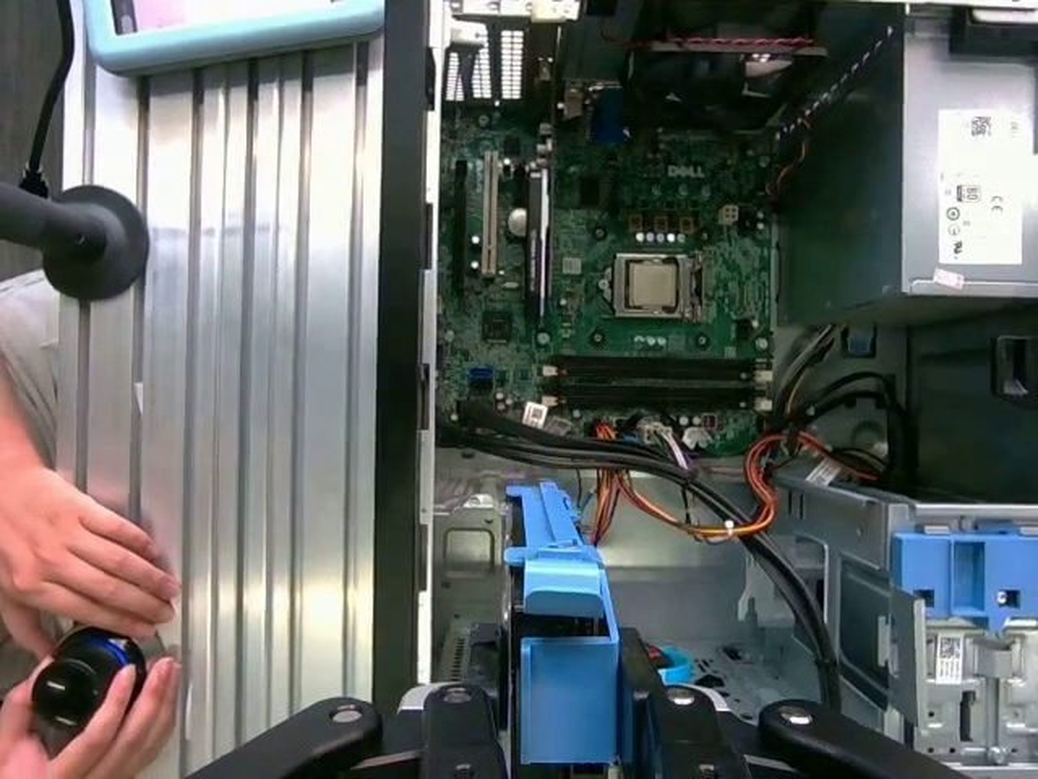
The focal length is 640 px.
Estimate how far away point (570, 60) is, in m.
0.392
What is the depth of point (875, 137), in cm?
34.5
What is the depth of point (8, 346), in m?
0.642
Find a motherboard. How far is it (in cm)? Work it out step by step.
Pixel: (607, 255)
Endpoints: (587, 424), (619, 134)
Span in the image = √((619 - 587)² + (424 - 134)²) = 292 px
Actual span ≈ 20.8 cm
Depth = focal length × actual span / span in the image = 640 × 20.8 / 292 = 45.6 cm
